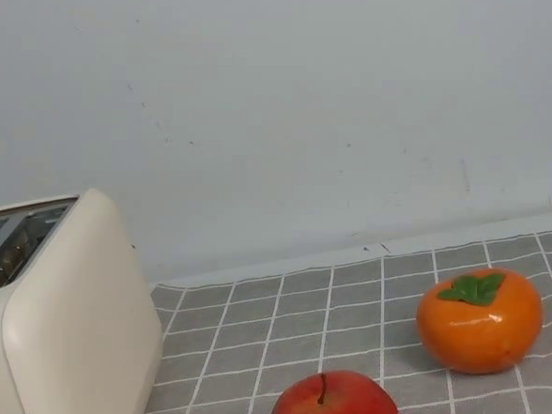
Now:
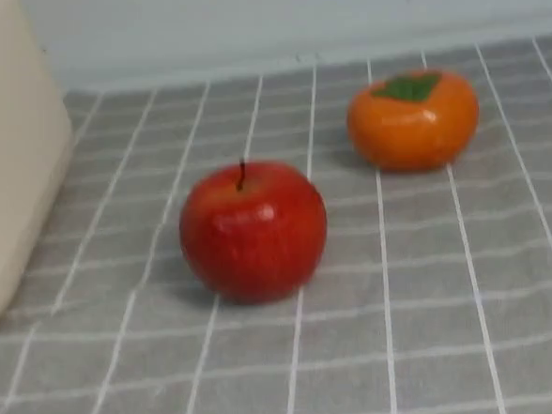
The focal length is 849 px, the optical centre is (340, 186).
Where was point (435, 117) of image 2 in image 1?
[500, 319]
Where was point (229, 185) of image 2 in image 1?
[311, 398]
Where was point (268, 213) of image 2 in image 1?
out of view
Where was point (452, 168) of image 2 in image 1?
[519, 368]
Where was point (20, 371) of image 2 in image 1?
out of view
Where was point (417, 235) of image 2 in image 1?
out of view
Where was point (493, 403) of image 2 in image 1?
out of view
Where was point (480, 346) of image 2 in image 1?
out of view
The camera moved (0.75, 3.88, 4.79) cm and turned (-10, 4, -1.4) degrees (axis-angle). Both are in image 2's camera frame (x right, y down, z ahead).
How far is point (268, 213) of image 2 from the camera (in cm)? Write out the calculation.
Same point in image 1: out of view, so can't triangulate
Depth by eye: about 47.2 cm
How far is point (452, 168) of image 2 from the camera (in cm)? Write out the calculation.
Same point in image 1: (519, 368)
Lens distortion: small
With the camera's turn undone = (519, 368) rotated by (10, -4, 1.4) degrees = (452, 219)
Shift in y = 219 - 168 = 51 px
Pixels from centre = 219 - 186 = 33 px
Depth = (focal length * move down - pixels from centre * move ahead) / shift = (849 * 3.88 - 33 * 4.79) / 51 = (3294.12 - 158.07) / 51 = 3136.05 / 51 = 61.5 cm
